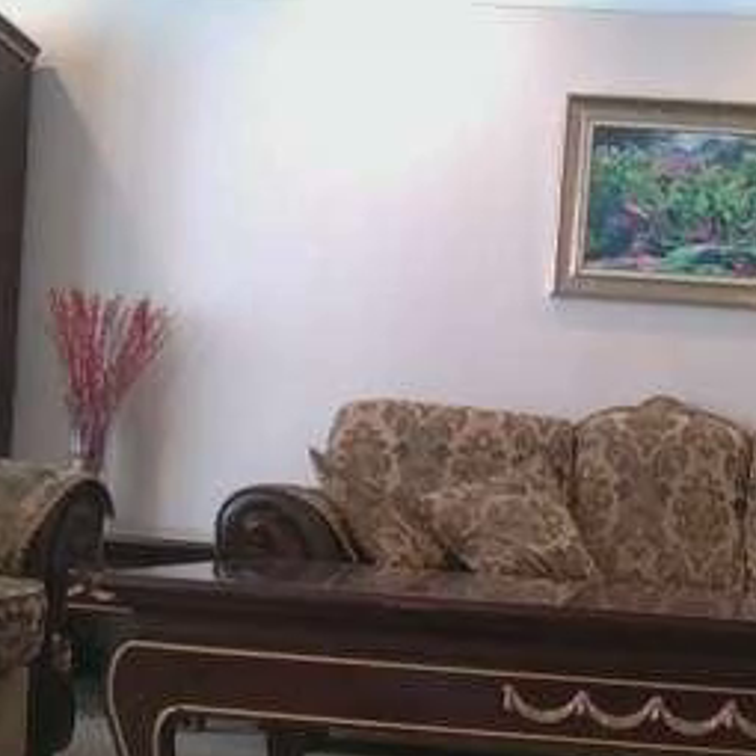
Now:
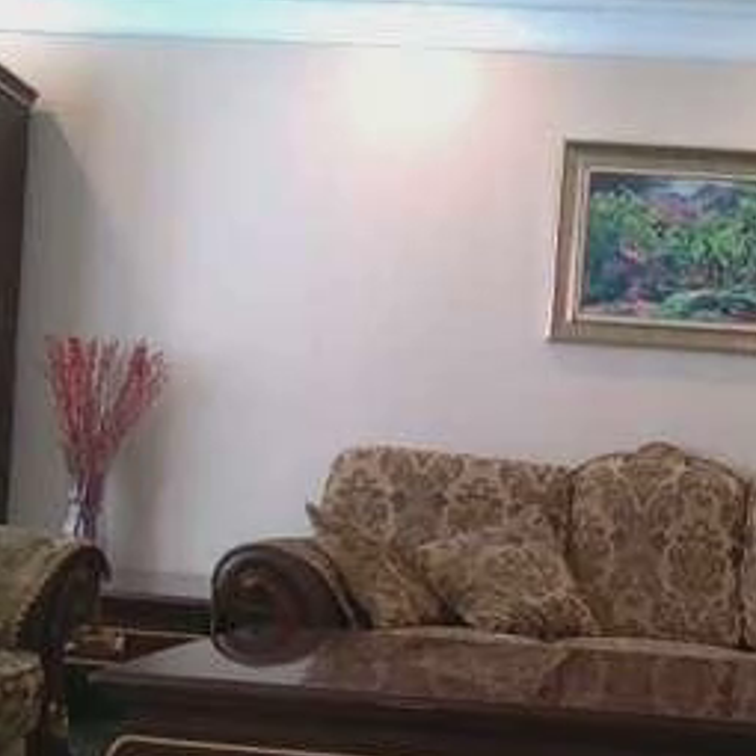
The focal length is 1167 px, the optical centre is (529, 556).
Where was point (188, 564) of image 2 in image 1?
[191, 519]
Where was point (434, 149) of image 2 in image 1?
[437, 104]
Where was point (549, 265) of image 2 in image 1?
[553, 220]
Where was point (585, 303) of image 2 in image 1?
[588, 258]
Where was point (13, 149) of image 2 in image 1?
[15, 104]
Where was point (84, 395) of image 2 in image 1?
[87, 349]
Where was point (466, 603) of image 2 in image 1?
[470, 549]
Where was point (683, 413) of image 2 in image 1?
[686, 368]
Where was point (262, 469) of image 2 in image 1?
[264, 425]
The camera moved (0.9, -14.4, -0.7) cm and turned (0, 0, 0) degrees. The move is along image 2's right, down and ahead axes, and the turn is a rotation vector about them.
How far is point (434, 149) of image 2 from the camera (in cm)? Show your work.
Match in image 1: (437, 104)
Lens distortion: small
Without the rotation = (437, 104) rotated by (0, 0, 0) degrees = (437, 104)
Disparity in y = 104 − 149 = -45 px
Pixels from centre = 104 − 556 = -452 px
Depth = (focal length × move down − pixels from centre × move ahead) / disparity = (1167 × (-14.4) − (-452) × (-0.7)) / (-45) = (-16804.8 − 316.4) / (-45) = -17121.2 / (-45) = 380.5 cm
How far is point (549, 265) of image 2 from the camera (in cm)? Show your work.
Match in image 1: (553, 220)
Lens distortion: small
Without the rotation = (553, 220) rotated by (0, 0, 0) degrees = (553, 220)
Disparity in y = 220 − 265 = -45 px
Pixels from centre = 220 − 556 = -336 px
Depth = (focal length × move down − pixels from centre × move ahead) / disparity = (1167 × (-14.4) − (-336) × (-0.7)) / (-45) = (-16804.8 − 235.2) / (-45) = -17040 / (-45) = 378.7 cm
